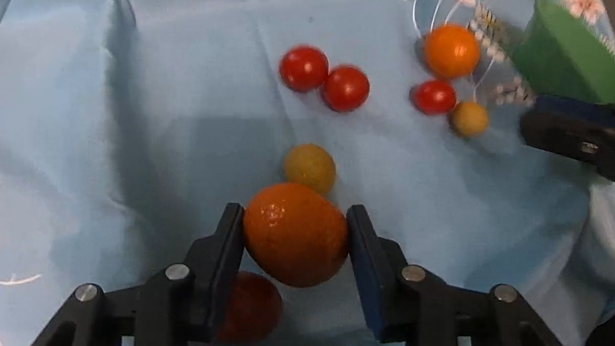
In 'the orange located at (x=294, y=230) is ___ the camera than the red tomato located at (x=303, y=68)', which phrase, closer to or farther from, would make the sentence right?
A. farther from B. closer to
B.
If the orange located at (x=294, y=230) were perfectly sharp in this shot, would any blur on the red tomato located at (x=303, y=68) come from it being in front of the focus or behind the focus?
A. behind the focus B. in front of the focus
A.
